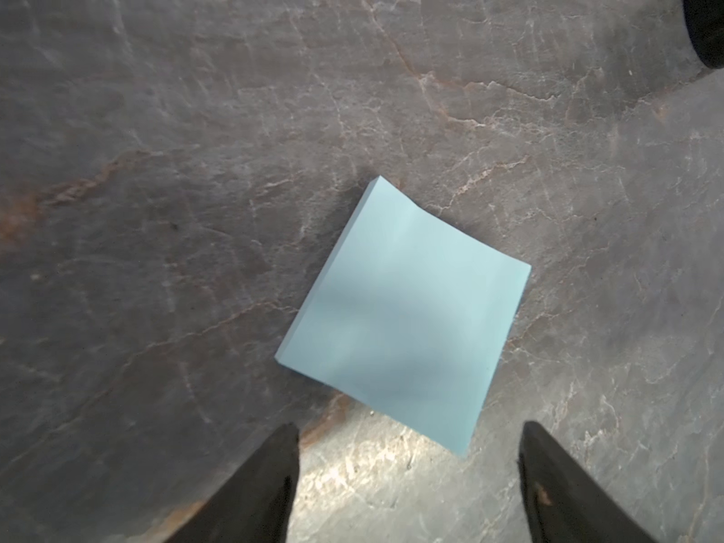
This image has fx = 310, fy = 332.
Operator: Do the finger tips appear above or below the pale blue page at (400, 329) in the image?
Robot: In the image, the finger tips are below the pale blue page at (400, 329).
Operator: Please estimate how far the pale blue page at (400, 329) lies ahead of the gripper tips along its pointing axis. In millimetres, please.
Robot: Along where the gripper points, the separation between its tips and the pale blue page at (400, 329) is 41mm.
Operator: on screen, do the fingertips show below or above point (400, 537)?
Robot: In the camera image, the fingertips are above point (400, 537).
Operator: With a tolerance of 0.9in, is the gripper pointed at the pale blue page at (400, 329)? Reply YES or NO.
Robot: YES
